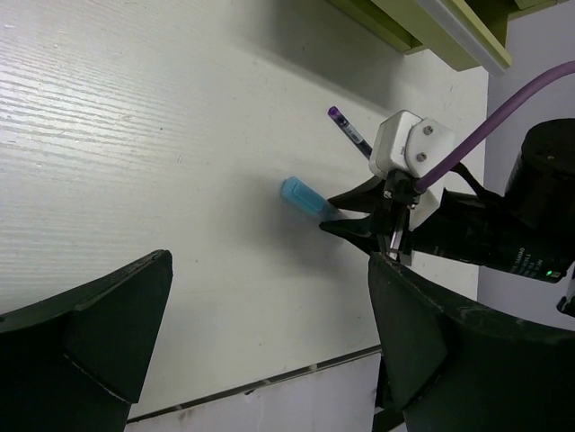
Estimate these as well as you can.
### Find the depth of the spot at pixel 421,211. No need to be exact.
That's 25 cm.

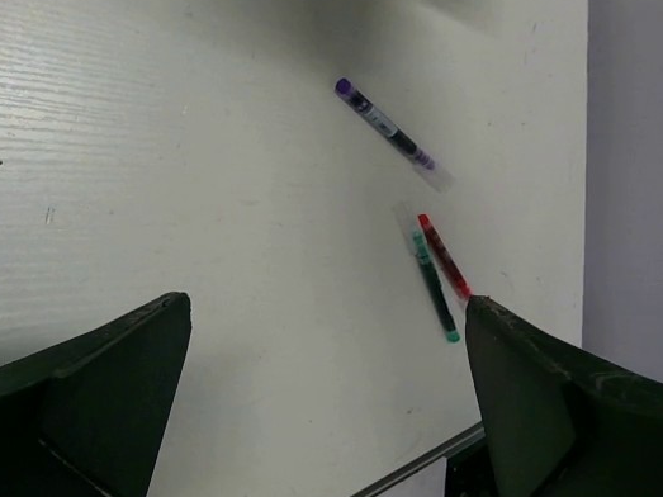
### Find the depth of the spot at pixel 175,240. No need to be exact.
That's 25 cm.

